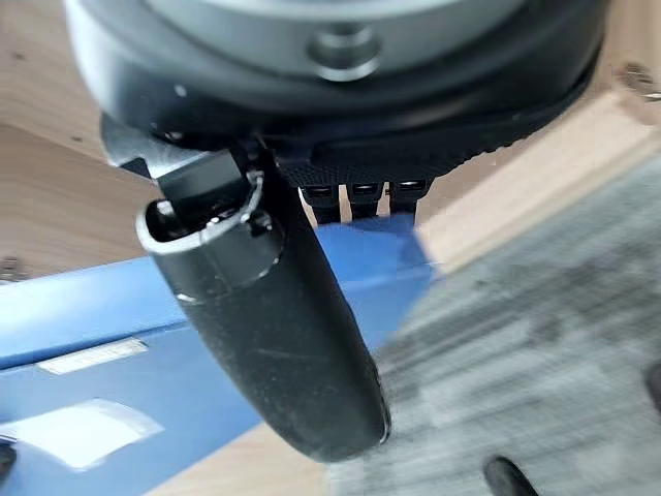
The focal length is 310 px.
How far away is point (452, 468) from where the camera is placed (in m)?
0.605

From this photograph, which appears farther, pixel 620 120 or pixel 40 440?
pixel 620 120

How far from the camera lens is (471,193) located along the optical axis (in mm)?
607

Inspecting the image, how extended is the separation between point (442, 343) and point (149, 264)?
0.663 m

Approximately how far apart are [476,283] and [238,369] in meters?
0.662

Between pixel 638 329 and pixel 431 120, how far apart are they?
0.629 m

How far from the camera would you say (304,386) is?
6.8cm

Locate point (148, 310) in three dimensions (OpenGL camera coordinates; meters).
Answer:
(-0.057, -0.017, -0.099)

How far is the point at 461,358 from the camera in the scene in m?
0.633

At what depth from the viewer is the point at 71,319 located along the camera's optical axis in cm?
9.6

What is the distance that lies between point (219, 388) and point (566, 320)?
601 mm

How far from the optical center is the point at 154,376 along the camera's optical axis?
0.118m

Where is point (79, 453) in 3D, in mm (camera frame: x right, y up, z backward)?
(-130, -102, -161)

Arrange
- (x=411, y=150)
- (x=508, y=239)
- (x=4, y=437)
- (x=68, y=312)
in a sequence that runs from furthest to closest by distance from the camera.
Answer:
(x=508, y=239) → (x=4, y=437) → (x=68, y=312) → (x=411, y=150)

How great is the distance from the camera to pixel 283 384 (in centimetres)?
6.7

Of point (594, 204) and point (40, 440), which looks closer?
point (40, 440)

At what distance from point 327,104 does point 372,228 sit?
0.083m

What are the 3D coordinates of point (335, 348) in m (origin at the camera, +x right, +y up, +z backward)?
(0.001, -0.020, -0.067)

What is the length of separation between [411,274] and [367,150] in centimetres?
7.1

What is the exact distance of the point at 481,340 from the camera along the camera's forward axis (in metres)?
0.613

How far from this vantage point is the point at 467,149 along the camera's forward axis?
65mm

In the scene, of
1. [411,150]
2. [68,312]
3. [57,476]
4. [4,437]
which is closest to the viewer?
[411,150]
